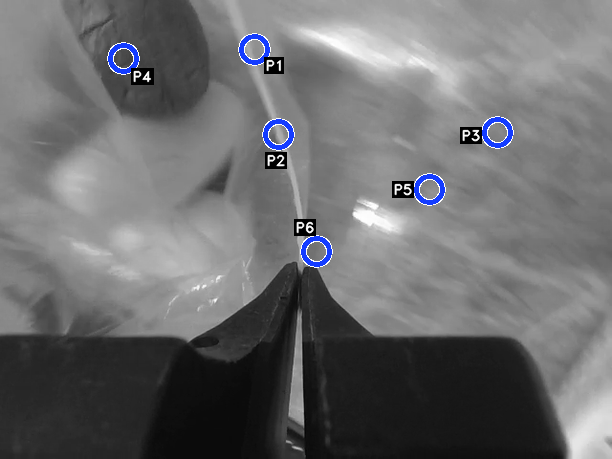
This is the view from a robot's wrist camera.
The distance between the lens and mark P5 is 23.0 cm.
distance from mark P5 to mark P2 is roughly 10.5 cm
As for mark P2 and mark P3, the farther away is mark P2.
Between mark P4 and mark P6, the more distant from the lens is mark P6.
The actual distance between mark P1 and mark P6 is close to 14.3 cm.
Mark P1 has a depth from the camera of 24.7 cm.
